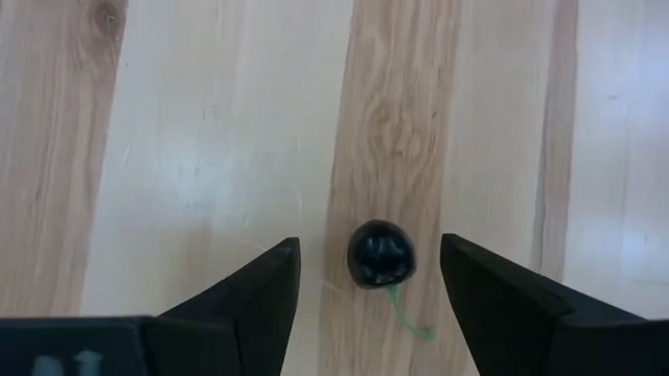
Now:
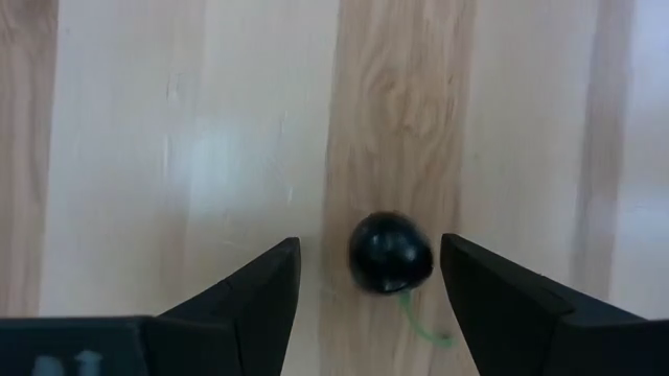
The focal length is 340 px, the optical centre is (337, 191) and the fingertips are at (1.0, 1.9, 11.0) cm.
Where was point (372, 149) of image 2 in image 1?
[369, 169]
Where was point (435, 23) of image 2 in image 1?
[422, 72]
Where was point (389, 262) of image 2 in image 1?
[380, 261]
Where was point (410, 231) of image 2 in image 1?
[399, 236]
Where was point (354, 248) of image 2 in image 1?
[352, 249]
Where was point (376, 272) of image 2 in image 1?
[370, 269]
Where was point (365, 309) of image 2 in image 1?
[360, 302]
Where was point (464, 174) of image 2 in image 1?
[444, 194]
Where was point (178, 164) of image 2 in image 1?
[207, 178]
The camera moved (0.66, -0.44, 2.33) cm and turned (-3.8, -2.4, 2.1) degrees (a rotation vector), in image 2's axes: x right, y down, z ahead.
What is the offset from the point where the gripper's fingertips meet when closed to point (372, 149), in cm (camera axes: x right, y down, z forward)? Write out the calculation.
In image 1: (369, 169)
Lens distortion: small
Without the rotation = (369, 169) rotated by (3.8, 2.4, -2.1) degrees = (382, 145)
Disparity in x = 382 - 372 = 10 px
Pixels from centre = 382 - 337 = 45 px
Depth = (focal length × move right - pixels from centre × move ahead) / disparity = (340 × 0.66 - 45 × 2.33) / 10 = (224.4 - 104.85) / 10 = 119.55 / 10 = 12.0 cm
Right of the camera = (x - centre x) × depth / focal length = (372 - 337) × 12.0 / 340 = 1.2 cm
Down from the camera = (y - centre y) × depth / focal length = (149 - 191) × 12.0 / 340 = -1.5 cm
Offset = (right, down, depth) - fingertips = (1.2, -1.5, 12.0) - (1.0, 1.9, 11.0) = (0.2, -3.4, 1.0) cm
Would closing now pinch that exact spot? no
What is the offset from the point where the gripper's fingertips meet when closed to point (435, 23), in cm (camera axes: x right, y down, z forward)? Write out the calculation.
In image 1: (422, 72)
Lens distortion: small
Without the rotation = (422, 72) rotated by (3.8, 2.4, -2.1) degrees = (435, 41)
Disparity in y = 41 - 23 = 18 px
Pixels from centre = 41 - 191 = -150 px
Depth = (focal length × move down - pixels from centre × move ahead) / disparity = (340 × (-0.44) - (-150) × 2.33) / 18 = (-149.6 - (-349.5)) / 18 = 199.9 / 18 = 11.1 cm
Right of the camera = (x - centre x) × depth / focal length = (435 - 337) × 11.1 / 340 = 3.2 cm
Down from the camera = (y - centre y) × depth / focal length = (23 - 191) × 11.1 / 340 = -5.5 cm
Offset = (right, down, depth) - fingertips = (3.2, -5.5, 11.1) - (1.0, 1.9, 11.0) = (2.2, -7.4, 0.1) cm
Would closing now pinch that exact spot? no
